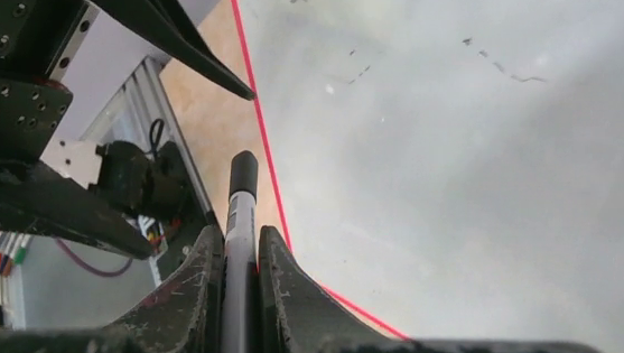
In this picture, how far from the camera is the spot at [180, 101]? Round it. Answer in a sentence. That's 29 inches.
depth from camera for the spot at [109, 200]
Round it. Tell me briefly. 22 inches, roughly.
The spot at [338, 308] closer than 1 inch to the lens? Answer yes or no. No.
How far is the spot at [587, 104] away from the spot at [404, 34]? Round it. Tell me briefly. Roughly 4 inches in a straight line.
Depth reading at the spot at [587, 104]? Round it. Tell me briefly. 9 inches, roughly.
